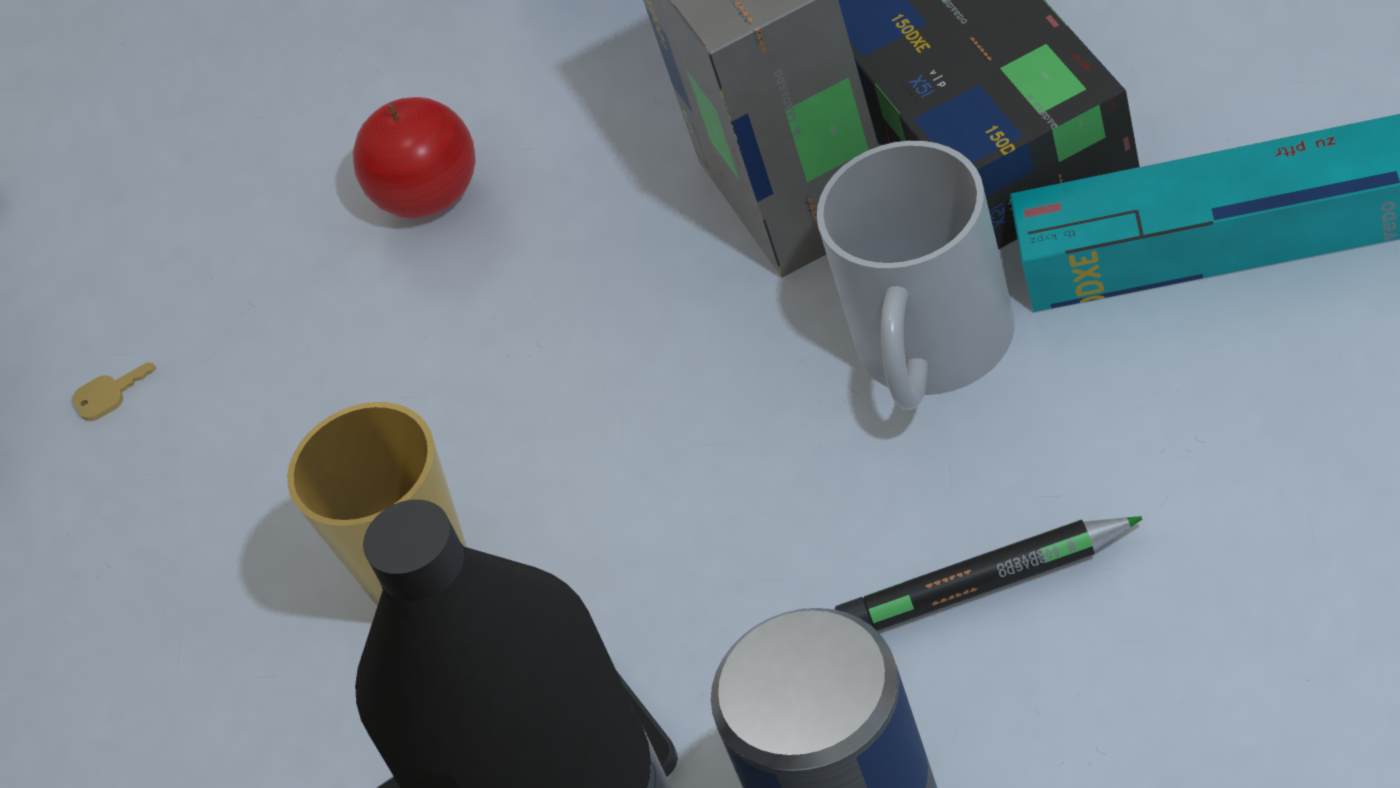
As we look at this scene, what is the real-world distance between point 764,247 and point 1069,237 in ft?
0.52

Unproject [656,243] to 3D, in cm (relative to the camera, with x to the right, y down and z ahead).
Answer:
(-2.1, -7.4, 146.9)

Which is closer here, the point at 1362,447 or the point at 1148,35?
the point at 1362,447

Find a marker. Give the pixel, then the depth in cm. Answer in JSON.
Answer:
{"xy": [985, 572], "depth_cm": 128.3}

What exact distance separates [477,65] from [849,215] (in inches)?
11.86

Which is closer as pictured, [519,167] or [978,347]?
[978,347]

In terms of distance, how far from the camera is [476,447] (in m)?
1.42

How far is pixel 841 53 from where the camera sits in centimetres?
135.3

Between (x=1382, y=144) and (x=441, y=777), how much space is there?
0.57 metres

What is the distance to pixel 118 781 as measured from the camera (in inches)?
52.82

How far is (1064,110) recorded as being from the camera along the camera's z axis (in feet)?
4.52

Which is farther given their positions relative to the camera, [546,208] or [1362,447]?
[546,208]

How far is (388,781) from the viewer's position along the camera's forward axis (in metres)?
1.30

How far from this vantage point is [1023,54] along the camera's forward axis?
1407mm

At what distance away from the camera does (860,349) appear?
4.507 feet

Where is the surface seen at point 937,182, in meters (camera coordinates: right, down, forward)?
(0.108, -0.097, 1.359)

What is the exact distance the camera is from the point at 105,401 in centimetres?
148.6

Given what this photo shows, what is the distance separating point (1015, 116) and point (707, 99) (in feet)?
0.47
